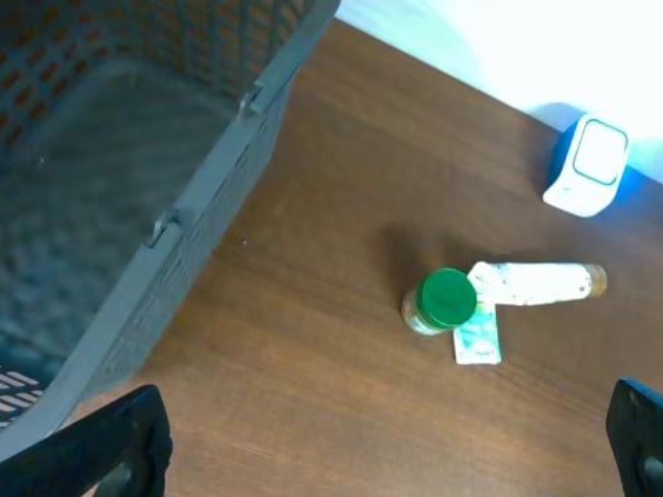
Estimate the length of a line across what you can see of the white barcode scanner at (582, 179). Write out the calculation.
True size ≈ 13.8 cm
Edges: (571, 212), (602, 120)
Apparent size = √((602 − 571)² + (212 − 120)²) = 97 px
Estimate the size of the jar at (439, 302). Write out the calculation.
True size ≈ 9.4 cm
Edges: (404, 320), (472, 286)
Apparent size = √((472 − 404)² + (320 − 286)²) = 76 px
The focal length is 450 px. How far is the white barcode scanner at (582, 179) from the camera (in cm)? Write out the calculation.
Distance from the camera = focal length × true size / apparent size = 450 × 13.8 / 97 = 64.0 cm
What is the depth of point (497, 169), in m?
0.680
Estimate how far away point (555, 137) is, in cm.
73.0
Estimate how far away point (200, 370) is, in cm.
49.1
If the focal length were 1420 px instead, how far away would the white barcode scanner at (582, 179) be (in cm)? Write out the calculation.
Distance from the camera = focal length × true size / apparent size = 1420 × 13.8 / 97 = 202.0 cm
